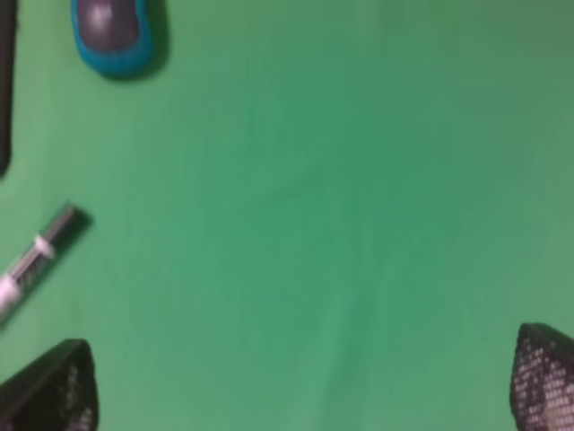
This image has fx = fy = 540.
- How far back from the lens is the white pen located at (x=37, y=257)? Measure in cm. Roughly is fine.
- Approx. 38 centimetres
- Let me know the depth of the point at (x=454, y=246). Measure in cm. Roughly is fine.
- Approx. 41 centimetres
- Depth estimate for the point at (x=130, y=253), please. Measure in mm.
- Approx. 397 millimetres
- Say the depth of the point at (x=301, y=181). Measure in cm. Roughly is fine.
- Approx. 41 centimetres
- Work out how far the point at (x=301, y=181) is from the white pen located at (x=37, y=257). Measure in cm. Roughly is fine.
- Approx. 20 centimetres
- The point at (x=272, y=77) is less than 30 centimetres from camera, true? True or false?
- False
